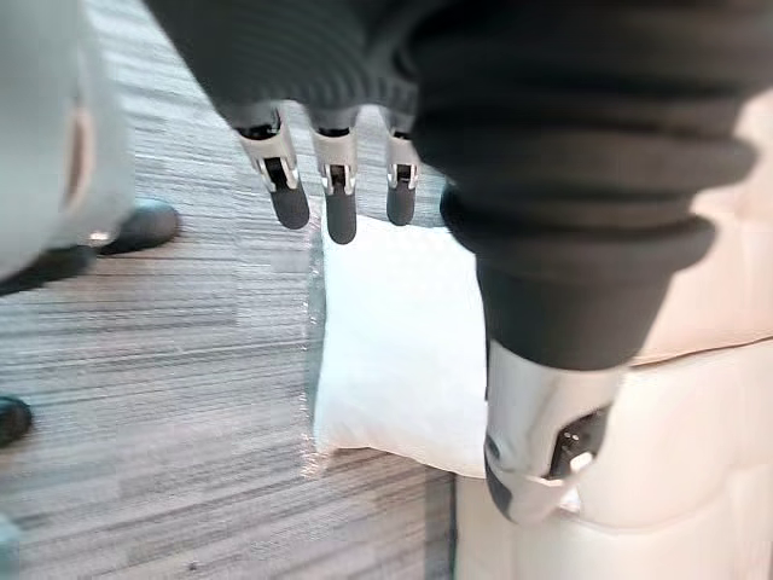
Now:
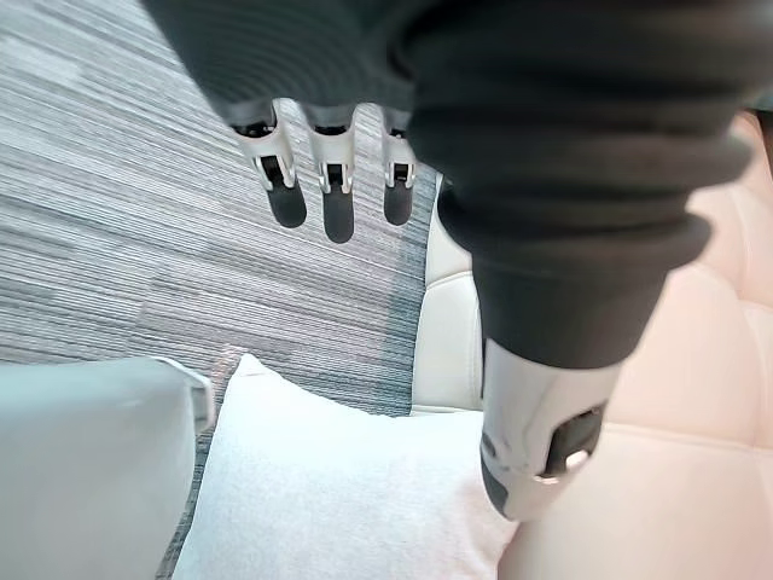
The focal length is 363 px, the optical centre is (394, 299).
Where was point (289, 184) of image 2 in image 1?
on the gripper
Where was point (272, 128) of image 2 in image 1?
on the gripper
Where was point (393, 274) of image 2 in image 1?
hidden
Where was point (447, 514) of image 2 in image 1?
hidden
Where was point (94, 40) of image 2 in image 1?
out of view
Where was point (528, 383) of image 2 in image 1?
on the gripper
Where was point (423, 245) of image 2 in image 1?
hidden
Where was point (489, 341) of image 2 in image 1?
on the gripper
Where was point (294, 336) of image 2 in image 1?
hidden
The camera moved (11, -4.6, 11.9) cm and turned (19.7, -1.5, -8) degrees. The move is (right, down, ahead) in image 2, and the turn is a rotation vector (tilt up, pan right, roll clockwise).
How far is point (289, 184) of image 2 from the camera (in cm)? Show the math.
In image 1: it moves with the camera, so can't triangulate
Depth by eye ≈ 15.3 cm
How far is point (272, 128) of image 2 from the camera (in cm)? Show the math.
In image 1: it moves with the camera, so can't triangulate
Depth by eye ≈ 12.3 cm
